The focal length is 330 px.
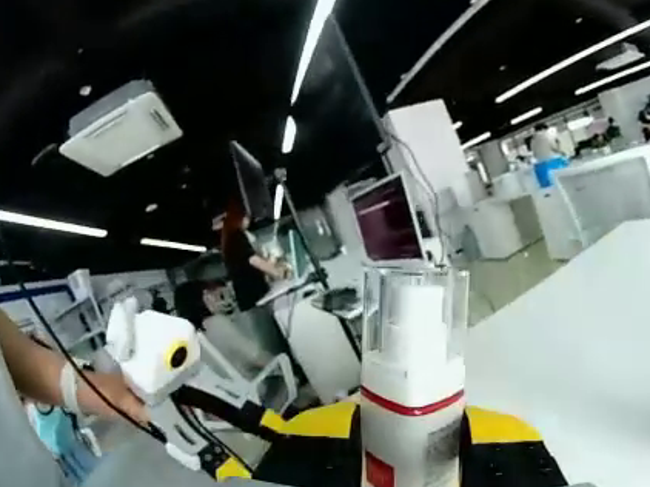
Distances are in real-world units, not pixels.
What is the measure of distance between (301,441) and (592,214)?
1.29m

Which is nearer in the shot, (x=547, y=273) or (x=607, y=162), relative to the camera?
(x=607, y=162)

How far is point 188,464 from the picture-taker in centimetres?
20.6

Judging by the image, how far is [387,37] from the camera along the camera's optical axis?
112.44 inches

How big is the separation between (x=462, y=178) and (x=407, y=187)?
3525 mm

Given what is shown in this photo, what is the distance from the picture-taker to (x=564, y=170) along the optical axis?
902mm

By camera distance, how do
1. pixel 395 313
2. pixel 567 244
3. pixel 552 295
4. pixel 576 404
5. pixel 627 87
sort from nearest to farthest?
pixel 395 313 → pixel 576 404 → pixel 552 295 → pixel 567 244 → pixel 627 87

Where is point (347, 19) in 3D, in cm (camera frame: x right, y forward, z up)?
(6.9, 244.0, 201.4)

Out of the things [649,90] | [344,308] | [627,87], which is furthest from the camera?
[627,87]

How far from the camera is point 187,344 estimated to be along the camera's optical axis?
0.822 ft

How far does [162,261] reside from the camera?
204.24 inches

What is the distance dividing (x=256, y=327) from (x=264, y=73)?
226.0 cm

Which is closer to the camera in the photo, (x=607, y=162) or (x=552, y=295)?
(x=552, y=295)

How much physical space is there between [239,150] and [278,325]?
1028 millimetres

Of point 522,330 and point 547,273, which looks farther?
point 547,273

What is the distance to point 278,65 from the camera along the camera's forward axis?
2.71m

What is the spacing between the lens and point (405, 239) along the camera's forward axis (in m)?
0.81

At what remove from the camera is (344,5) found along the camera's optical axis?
2237mm

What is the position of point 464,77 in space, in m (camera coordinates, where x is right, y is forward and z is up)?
(1.874, 3.976, 2.457)

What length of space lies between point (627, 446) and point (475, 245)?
413.6cm

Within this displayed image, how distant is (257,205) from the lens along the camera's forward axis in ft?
5.01

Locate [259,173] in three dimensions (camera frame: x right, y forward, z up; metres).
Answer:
(-0.367, 1.730, 0.376)

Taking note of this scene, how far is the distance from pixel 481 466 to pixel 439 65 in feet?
14.74
